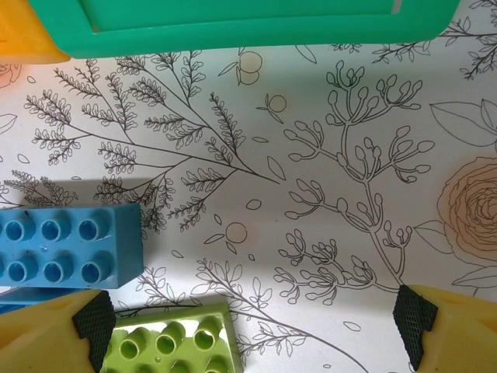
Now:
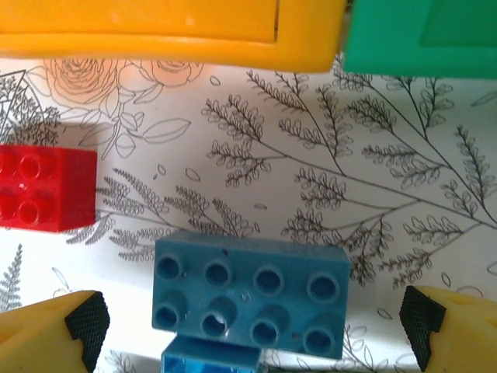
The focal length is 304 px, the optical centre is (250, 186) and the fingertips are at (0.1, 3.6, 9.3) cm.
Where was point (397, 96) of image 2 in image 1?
[164, 75]
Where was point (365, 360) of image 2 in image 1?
[168, 294]
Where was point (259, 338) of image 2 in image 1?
[52, 277]
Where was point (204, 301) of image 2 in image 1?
[13, 254]
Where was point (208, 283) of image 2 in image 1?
[10, 239]
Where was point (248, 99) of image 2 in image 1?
[57, 91]
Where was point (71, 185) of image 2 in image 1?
out of view
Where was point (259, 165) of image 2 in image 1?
[71, 144]
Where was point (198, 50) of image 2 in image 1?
out of view
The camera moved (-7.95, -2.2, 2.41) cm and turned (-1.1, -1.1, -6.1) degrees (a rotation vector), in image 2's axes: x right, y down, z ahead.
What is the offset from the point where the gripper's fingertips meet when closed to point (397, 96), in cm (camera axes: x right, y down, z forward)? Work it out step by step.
Match in image 1: (164, 75)
Lens distortion: small
Without the rotation = (164, 75) rotated by (1.1, 1.1, 6.1) degrees = (182, 61)
Parallax in x = 182 - 397 = -215 px
Pixels from centre = 182 - 250 = -68 px
Depth = (focal length * move right - pixels from centre * move ahead) / parallax = (304 * (-7.95) - (-68) * 2.41) / (-215) = (-2416.8 - (-163.88)) / (-215) = -2252.92 / (-215) = 10.5 cm
Right of the camera = (x - centre x) * depth / focal length = (397 - 250) * 10.5 / 304 = 5.1 cm
Down from the camera = (y - centre y) * depth / focal length = (96 - 186) * 10.5 / 304 = -3.1 cm
Offset = (right, down, depth) - fingertips = (5.1, -3.1, 10.5) - (0.1, 3.6, 9.3) = (5.0, -6.7, 1.2) cm
If I closed now, would that point be between the fingertips? no
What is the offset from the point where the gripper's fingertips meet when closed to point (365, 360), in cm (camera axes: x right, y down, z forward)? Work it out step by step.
Match in image 1: (168, 294)
Lens distortion: small
Without the rotation = (168, 294) rotated by (1.1, 1.1, 6.1) degrees = (164, 278)
Parallax in x = 164 - 365 = -201 px
Pixels from centre = 164 - 250 = -86 px
Depth = (focal length * move right - pixels from centre * move ahead) / parallax = (304 * (-7.95) - (-86) * 2.41) / (-201) = (-2416.8 - (-207.26)) / (-201) = -2209.54 / (-201) = 11.0 cm
Right of the camera = (x - centre x) * depth / focal length = (365 - 250) * 11.0 / 304 = 4.2 cm
Down from the camera = (y - centre y) * depth / focal length = (360 - 186) * 11.0 / 304 = 6.3 cm
Offset = (right, down, depth) - fingertips = (4.2, 6.3, 11.0) - (0.1, 3.6, 9.3) = (4.1, 2.7, 1.7) cm
If I closed now, would that point be between the fingertips? no
